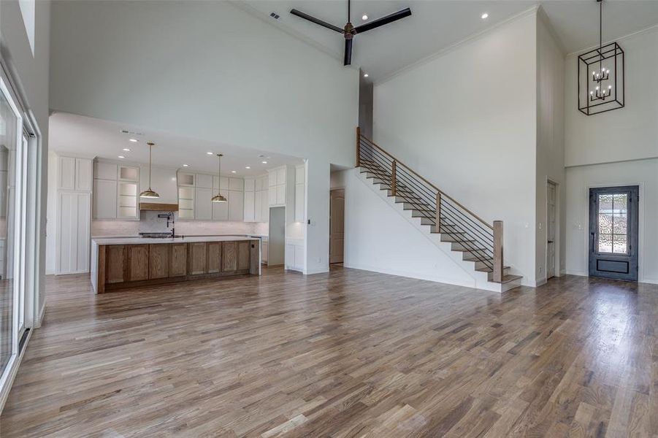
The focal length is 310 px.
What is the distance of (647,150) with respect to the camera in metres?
6.76

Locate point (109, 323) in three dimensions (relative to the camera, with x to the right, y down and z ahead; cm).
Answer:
(-266, 127, 380)

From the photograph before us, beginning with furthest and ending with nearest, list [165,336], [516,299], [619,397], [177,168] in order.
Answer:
[177,168]
[516,299]
[165,336]
[619,397]

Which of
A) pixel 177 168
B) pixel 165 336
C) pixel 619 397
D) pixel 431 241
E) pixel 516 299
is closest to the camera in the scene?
pixel 619 397

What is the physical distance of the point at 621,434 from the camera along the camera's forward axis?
1877mm

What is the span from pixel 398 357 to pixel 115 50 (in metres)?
5.90

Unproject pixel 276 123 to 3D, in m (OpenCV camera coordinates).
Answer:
(-1.16, -2.12, 6.91)

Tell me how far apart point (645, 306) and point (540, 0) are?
19.1ft

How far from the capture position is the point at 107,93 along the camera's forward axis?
190 inches

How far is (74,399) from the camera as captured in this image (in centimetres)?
217

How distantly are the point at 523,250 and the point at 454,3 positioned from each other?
520 centimetres

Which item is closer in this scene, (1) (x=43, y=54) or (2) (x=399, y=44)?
(1) (x=43, y=54)

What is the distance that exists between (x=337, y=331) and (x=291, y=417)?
1622 millimetres

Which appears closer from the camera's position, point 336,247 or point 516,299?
point 516,299

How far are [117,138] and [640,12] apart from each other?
1057 centimetres

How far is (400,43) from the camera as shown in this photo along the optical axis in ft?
25.3

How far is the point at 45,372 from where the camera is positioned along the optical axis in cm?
255

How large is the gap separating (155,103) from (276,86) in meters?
2.59

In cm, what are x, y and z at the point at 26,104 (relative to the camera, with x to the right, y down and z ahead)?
(-264, -100, 273)

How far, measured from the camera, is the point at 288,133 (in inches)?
281

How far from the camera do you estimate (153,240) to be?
20.7 ft

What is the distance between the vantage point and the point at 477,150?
7250 mm

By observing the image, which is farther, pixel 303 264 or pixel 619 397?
pixel 303 264
